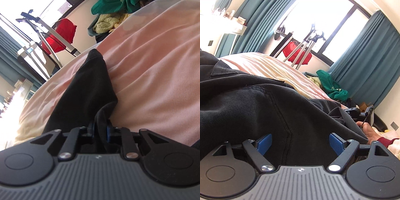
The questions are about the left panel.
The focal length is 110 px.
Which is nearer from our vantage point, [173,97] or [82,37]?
[173,97]

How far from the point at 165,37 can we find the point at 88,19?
138.2cm

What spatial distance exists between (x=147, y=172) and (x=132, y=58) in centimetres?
23.3

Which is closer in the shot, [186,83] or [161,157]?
[161,157]

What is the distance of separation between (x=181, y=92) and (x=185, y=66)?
52 millimetres

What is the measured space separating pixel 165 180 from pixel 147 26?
327 mm

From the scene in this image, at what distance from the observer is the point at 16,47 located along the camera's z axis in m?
1.199

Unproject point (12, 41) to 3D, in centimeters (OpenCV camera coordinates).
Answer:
(-127.5, -82.6, 113.0)

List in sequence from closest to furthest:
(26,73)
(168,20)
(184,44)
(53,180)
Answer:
(53,180) → (184,44) → (168,20) → (26,73)

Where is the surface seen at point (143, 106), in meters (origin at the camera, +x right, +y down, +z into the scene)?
(0.070, 0.010, 0.176)

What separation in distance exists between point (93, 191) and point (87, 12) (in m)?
1.624

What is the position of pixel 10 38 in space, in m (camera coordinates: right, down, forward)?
(-1.305, -0.872, 1.103)

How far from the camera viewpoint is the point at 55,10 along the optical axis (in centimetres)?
115.1

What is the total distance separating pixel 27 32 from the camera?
1.297 metres

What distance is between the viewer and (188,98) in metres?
0.126

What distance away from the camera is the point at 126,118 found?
0.185 meters

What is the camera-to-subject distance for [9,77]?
148.8 cm

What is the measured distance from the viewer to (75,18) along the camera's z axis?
1.216m

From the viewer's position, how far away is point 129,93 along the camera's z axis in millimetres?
205

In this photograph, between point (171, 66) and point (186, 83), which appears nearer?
point (186, 83)

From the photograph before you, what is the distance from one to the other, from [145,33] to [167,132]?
0.796ft

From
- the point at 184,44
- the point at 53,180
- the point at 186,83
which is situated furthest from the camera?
the point at 184,44

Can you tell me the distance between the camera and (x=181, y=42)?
172 mm
